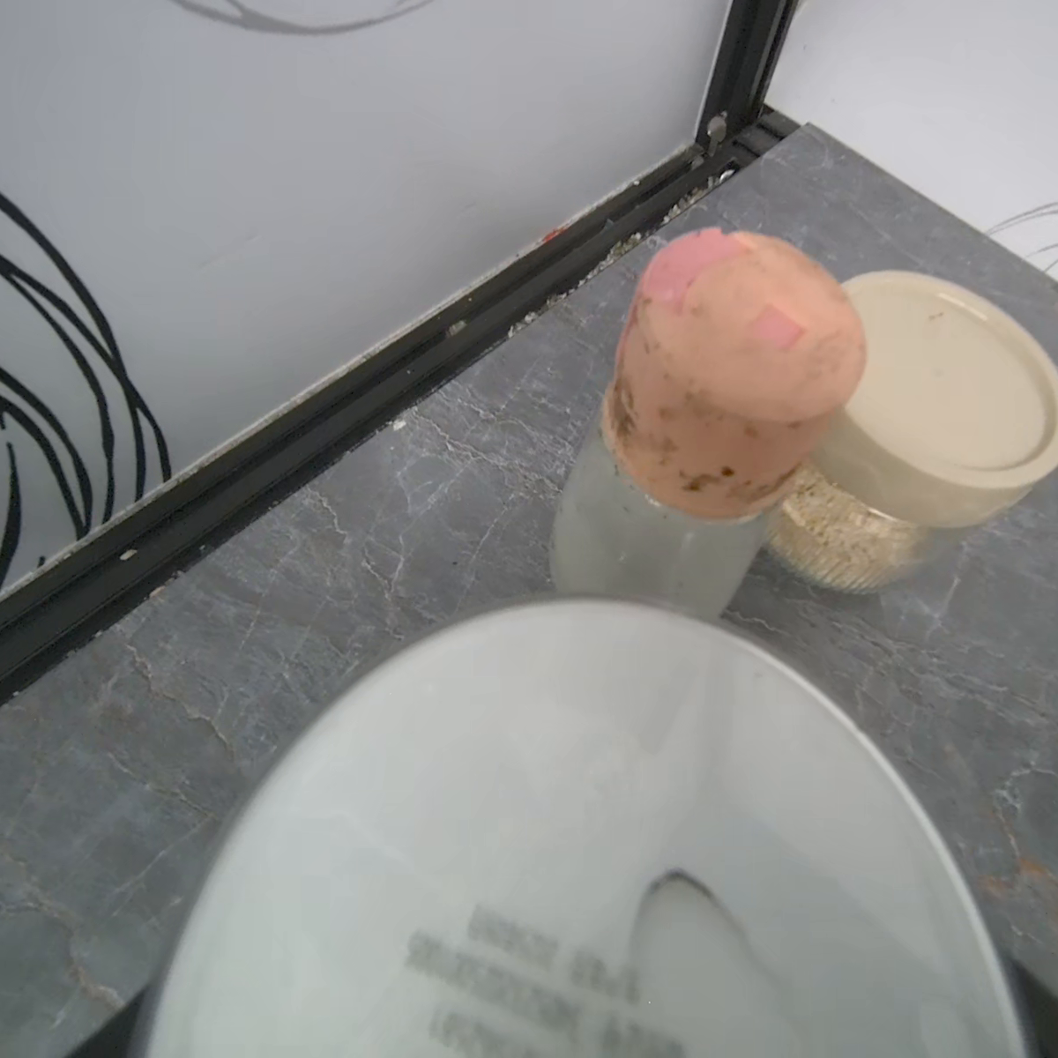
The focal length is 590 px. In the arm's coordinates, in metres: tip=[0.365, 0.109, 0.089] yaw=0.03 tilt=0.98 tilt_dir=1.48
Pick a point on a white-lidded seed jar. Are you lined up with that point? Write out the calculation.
White-lidded seed jar: pixel (958, 389)
Going straight down, the gripper lands at: (528, 874)
Gap right in the picture ≈ 0.116 m
Gap up in the picture ≈ 0.117 m
Picture right, in the arm's axes = (cos(yaw), sin(yaw)) = (cos(0.03), sin(0.03)) = (1.000, 0.030)
Picture up, in the arm's axes = (-sin(yaw), cos(yaw)) = (-0.030, 1.000)
Move = gap right × picture right + gap up × picture up = 0.116 × (1.000, 0.030) + 0.117 × (-0.030, 1.000) = (0.112, 0.120) m
Target = tip + move = (0.365, 0.109) + (0.112, 0.120) = (0.477, 0.229) m
Distance to move = √(0.112² + 0.120²) = 0.164 m
Lined up (within 0.02 m)? 0.164 ≥ 0.02, so no
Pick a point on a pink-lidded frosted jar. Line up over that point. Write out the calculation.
Pink-lidded frosted jar: pixel (736, 367)
Going straight down, the gripper lands at: (528, 874)
Gap right in the picture ≈ 0.025 m
Gap up in the picture ≈ 0.076 m
Picture right, in the arm's axes = (cos(yaw), sin(yaw)) = (cos(0.03), sin(0.03)) = (1.000, 0.030)
Picture up, in the arm's axes = (-sin(yaw), cos(yaw)) = (-0.030, 1.000)
Move = gap right × picture right + gap up × picture up = 0.025 × (1.000, 0.030) + 0.076 × (-0.030, 1.000) = (0.023, 0.077) m
Target = tip + move = (0.365, 0.109) + (0.023, 0.077) = (0.388, 0.186) m
Distance to move = √(0.023² + 0.077²) = 0.080 m
Lined up already (within 0.02 m)? 0.080 ≥ 0.02, so no
